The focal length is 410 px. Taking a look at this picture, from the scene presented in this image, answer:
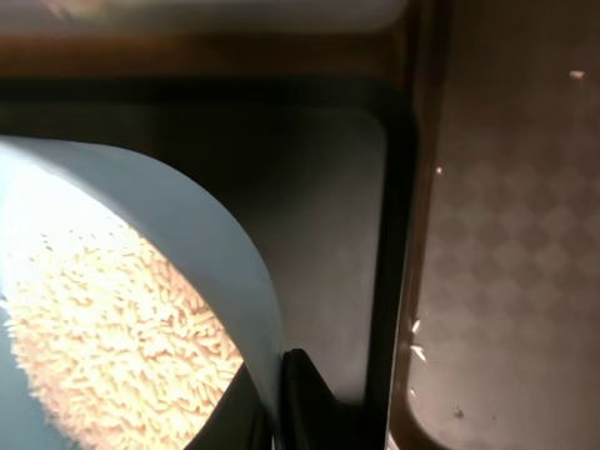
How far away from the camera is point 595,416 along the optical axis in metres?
0.201

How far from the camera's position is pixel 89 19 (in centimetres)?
20.4

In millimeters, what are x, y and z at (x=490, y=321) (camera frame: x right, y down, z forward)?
(91, 47, 201)

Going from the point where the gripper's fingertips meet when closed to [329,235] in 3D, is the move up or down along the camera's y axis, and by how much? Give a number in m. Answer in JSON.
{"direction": "up", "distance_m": 0.029}

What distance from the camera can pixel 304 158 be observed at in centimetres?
20.0

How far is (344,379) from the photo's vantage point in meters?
0.219

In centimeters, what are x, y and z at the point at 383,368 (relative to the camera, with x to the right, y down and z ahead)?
(4.3, 7.4, 21.4)

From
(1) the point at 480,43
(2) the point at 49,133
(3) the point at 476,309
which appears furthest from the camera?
(2) the point at 49,133

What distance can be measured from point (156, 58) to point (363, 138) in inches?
4.43

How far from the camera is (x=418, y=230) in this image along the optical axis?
7.75 inches

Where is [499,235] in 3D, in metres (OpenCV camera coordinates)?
(0.091, 0.005, 0.192)

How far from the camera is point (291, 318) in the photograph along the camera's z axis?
217mm

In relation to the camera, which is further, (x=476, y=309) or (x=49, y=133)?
(x=49, y=133)

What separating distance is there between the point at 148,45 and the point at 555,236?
0.216 metres

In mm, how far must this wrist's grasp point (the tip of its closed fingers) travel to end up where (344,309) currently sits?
121

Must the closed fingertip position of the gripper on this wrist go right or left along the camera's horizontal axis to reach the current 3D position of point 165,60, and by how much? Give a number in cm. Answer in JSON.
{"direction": "left", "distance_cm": 6.1}

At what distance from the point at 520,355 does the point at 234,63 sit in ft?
0.651

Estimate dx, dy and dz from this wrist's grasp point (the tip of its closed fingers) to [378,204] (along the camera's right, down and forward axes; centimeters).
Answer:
(4.5, -4.4, 10.3)

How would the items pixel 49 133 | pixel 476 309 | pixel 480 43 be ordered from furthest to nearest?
pixel 49 133 > pixel 476 309 > pixel 480 43

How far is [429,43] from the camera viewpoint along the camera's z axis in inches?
7.16

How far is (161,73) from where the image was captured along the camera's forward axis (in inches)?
8.03

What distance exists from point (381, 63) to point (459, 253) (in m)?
0.095

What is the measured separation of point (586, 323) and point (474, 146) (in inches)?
3.79

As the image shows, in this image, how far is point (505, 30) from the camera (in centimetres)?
17.6

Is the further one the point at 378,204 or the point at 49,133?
the point at 49,133

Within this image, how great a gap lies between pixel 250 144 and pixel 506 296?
0.143 m

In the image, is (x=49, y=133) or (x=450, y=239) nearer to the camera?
(x=450, y=239)
